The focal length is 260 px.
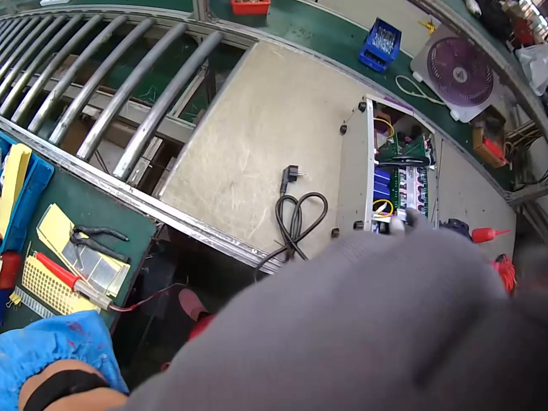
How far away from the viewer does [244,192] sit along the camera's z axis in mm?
601

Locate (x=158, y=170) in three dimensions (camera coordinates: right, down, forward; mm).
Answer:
(-411, -131, 854)

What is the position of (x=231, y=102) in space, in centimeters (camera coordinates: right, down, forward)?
(-10.6, -27.4, 63.8)

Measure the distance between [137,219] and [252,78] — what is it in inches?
19.10

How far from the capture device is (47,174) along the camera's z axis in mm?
482

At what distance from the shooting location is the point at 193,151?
60.8 centimetres

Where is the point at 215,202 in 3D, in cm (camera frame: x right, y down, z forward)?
(-13.5, -0.7, 58.4)

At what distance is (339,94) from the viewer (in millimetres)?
719

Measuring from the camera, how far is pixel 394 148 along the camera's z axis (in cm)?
55.4

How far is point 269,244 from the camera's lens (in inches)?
22.85

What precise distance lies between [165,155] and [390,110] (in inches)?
29.80

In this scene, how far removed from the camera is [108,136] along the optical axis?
1.141 meters

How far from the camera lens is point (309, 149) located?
25.74 inches

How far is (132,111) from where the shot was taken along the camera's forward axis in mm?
851
